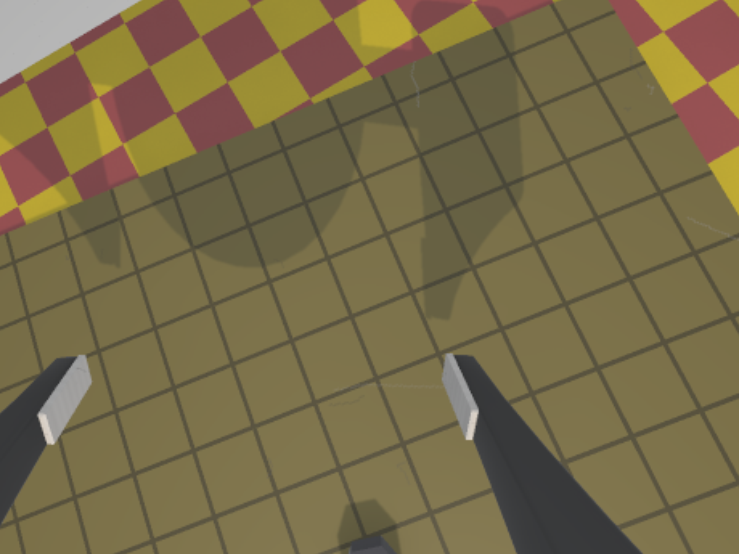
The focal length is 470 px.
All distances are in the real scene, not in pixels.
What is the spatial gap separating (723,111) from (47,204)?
0.242 metres

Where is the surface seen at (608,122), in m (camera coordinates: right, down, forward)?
(0.080, -0.052, 0.170)

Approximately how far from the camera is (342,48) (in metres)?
0.177

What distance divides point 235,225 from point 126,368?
6.2 centimetres

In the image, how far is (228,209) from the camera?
6.51 inches

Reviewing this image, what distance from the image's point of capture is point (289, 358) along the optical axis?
0.157 metres

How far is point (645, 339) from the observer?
0.519ft

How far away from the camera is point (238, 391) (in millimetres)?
155

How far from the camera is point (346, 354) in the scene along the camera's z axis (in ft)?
0.516

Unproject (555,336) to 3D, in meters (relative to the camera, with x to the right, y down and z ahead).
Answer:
(0.058, 0.019, 0.158)

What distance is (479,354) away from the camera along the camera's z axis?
0.157 m

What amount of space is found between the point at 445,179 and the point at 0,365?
17.1 cm

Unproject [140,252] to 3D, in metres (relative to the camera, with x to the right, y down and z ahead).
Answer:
(-0.083, -0.009, 0.163)

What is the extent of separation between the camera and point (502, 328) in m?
0.159

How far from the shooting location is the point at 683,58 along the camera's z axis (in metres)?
0.176
